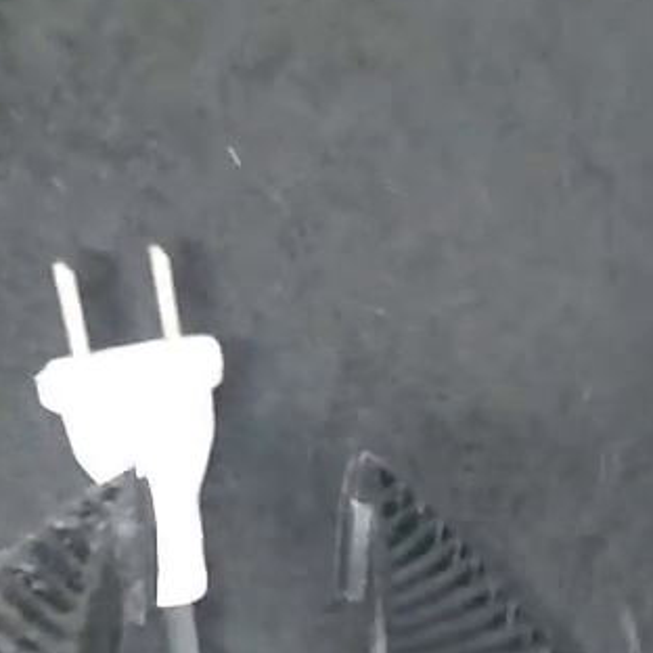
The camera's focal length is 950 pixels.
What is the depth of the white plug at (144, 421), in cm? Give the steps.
True size ≈ 2.3 cm
Edge pixels: (79, 459), (220, 378)
Apparent size = √((220 - 79)² + (459 - 378)²) = 163 px
Distance from the camera = focal length × true size / apparent size = 950 × 2.3 / 163 = 13.4 cm
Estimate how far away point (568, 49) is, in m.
0.130
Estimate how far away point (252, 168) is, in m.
0.132
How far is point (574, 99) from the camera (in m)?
0.132
